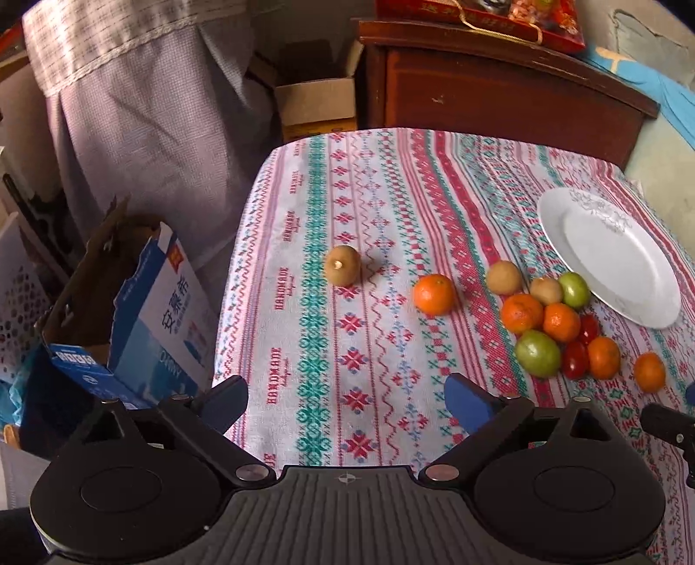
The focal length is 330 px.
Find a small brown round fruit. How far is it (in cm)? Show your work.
Position in the image: (341, 265)
Edges: (342, 245), (342, 286)
Size in the image = 286 - 245 = 41 px
Actual size ≈ 3.0 cm
Distance = focal length * actual size / size in the image = 330 * 3.0 / 41 = 24.1 cm
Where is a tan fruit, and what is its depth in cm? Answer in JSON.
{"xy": [503, 279], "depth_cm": 22.5}
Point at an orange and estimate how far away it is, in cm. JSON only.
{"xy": [522, 312], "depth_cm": 20.1}
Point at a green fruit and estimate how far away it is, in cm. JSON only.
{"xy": [537, 352], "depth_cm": 18.4}
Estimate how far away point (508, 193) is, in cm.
31.6
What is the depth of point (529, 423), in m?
0.080
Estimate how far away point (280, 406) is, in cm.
18.2
